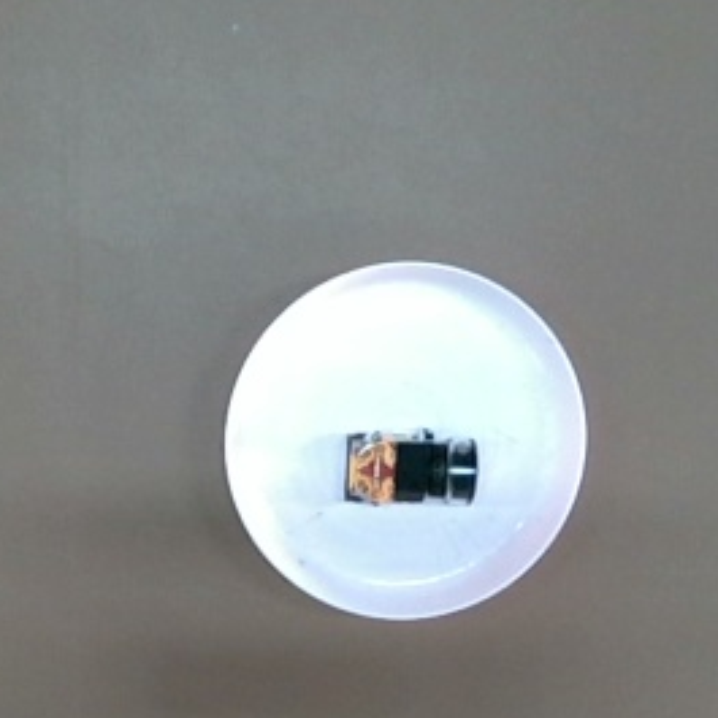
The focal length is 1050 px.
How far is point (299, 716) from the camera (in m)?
0.590
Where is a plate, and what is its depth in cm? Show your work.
Position in the image: (394, 348)
Edges: (226, 441), (586, 441)
Size in pixels = 586 - 226 = 360 px
Physical size ≈ 18.8 cm
Distance = focal length · physical size / size in pixels = 1050 · 18.8 / 360 = 54.8 cm
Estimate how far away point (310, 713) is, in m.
0.589
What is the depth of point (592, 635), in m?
0.575
